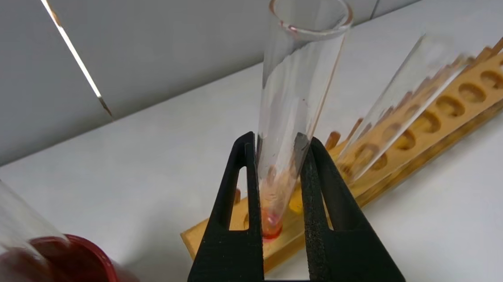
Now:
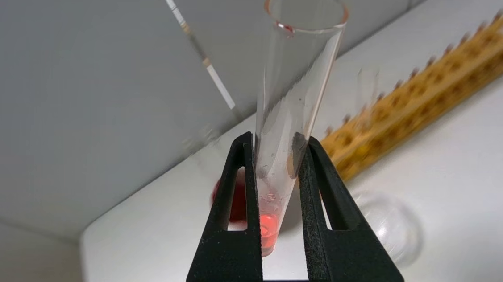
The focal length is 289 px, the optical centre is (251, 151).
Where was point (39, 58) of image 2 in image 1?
out of view
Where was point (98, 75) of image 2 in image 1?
out of view
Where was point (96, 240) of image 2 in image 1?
out of view
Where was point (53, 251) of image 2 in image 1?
out of view
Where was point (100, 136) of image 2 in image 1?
out of view
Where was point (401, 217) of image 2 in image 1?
out of view
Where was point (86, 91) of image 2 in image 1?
out of view
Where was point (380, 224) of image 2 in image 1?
out of view
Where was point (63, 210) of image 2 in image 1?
out of view
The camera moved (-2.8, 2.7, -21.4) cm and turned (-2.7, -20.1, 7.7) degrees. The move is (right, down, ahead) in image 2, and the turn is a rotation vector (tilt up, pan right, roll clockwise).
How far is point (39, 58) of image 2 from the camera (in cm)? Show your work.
Match in image 1: out of view, so can't triangulate
Depth by eye ≈ 33.8 cm
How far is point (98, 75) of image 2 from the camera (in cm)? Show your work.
Match in image 1: out of view, so can't triangulate
Depth by eye ≈ 38.4 cm
